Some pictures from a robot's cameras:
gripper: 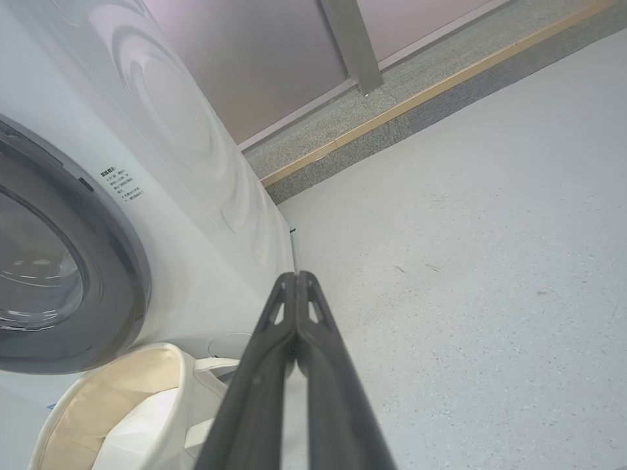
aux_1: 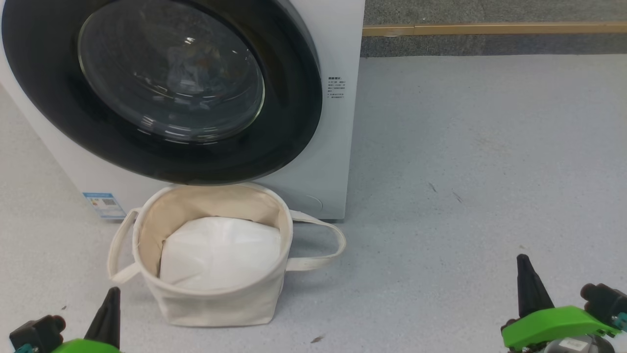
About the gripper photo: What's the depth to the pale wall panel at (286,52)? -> 1153 millimeters
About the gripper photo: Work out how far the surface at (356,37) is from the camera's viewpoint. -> 1078 millimeters
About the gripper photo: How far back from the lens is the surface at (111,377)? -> 576 millimeters
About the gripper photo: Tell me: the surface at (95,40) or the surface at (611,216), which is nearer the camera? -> The surface at (95,40)
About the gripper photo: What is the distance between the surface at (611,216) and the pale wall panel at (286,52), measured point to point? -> 1059 millimeters
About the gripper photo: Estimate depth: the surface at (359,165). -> 1091 millimeters
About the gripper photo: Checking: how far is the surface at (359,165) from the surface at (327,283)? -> 505 millimeters
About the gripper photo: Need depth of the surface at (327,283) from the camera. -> 748 millimeters
